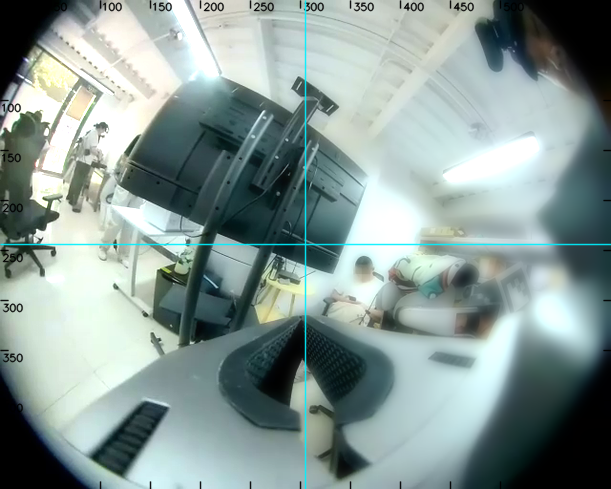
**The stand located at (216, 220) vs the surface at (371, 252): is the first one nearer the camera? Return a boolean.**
True

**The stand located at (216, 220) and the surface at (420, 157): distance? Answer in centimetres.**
285.8 centimetres.

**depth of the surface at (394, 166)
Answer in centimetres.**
190.9 centimetres.

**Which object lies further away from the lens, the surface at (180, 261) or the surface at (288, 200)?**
The surface at (180, 261).

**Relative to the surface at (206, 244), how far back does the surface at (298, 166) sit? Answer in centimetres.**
9.3 centimetres.

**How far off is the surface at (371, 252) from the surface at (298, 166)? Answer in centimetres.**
170.9 centimetres.

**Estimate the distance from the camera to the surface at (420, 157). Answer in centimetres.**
175.9 centimetres.

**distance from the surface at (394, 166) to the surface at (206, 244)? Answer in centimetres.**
258.6 centimetres.

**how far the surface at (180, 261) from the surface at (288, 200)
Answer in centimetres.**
101.6 centimetres.

